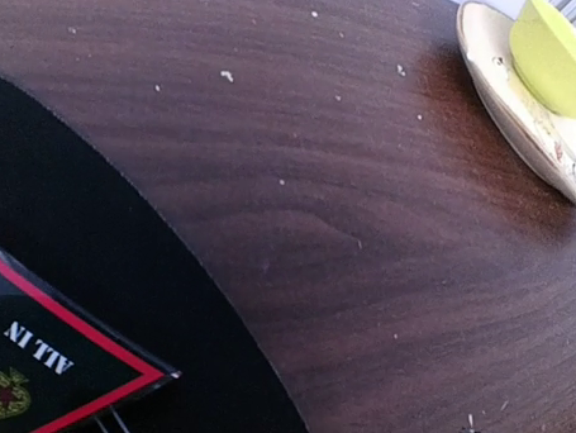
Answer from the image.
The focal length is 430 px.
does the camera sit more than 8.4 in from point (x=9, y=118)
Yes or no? no
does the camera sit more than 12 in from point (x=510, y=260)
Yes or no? no
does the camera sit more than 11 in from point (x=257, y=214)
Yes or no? no
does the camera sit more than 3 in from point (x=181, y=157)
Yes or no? yes
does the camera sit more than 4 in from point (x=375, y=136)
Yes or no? yes
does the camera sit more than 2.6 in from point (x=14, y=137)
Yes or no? yes
